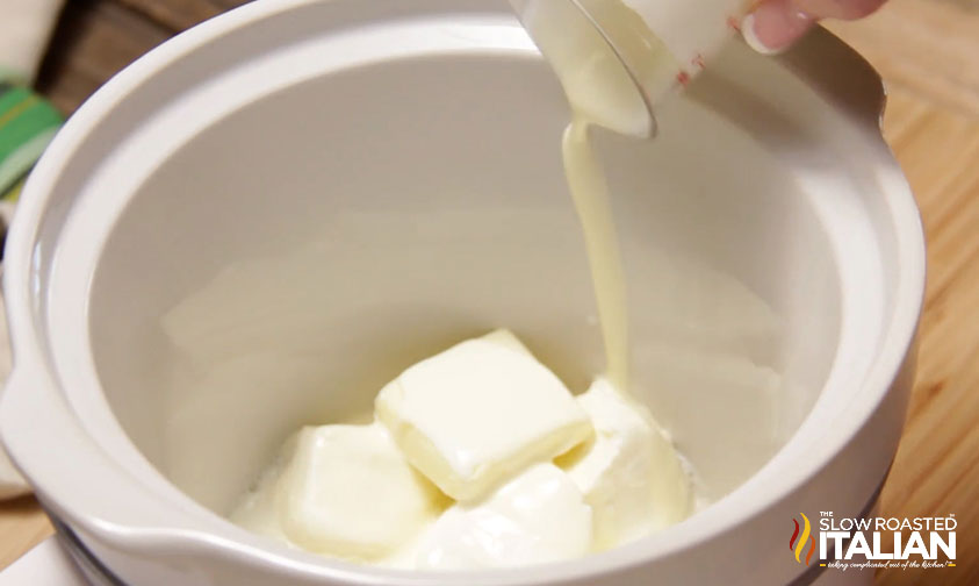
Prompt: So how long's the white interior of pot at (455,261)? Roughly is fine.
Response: 0.20 metres

